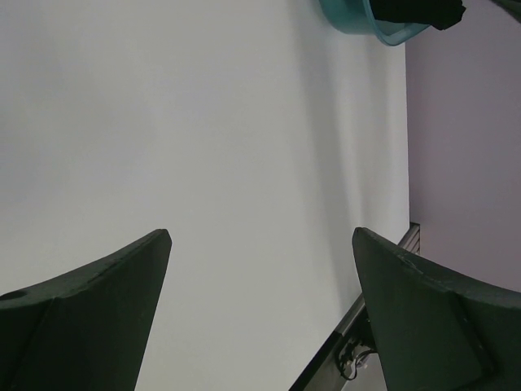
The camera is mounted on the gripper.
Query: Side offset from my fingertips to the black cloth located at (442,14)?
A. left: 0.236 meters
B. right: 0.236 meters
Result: B.
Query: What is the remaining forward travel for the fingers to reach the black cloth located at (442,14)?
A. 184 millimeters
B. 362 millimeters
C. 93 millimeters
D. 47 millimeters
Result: B.
